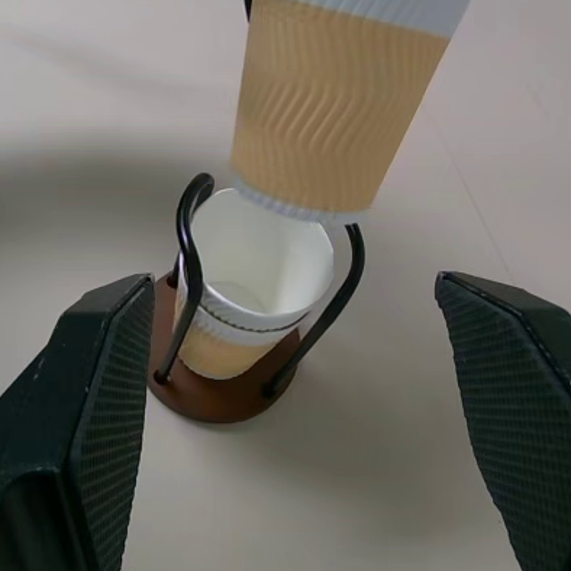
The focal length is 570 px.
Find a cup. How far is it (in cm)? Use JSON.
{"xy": [354, 13], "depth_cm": 16.4}
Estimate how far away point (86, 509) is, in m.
0.06
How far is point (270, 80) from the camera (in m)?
0.19
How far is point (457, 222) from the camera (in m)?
0.46
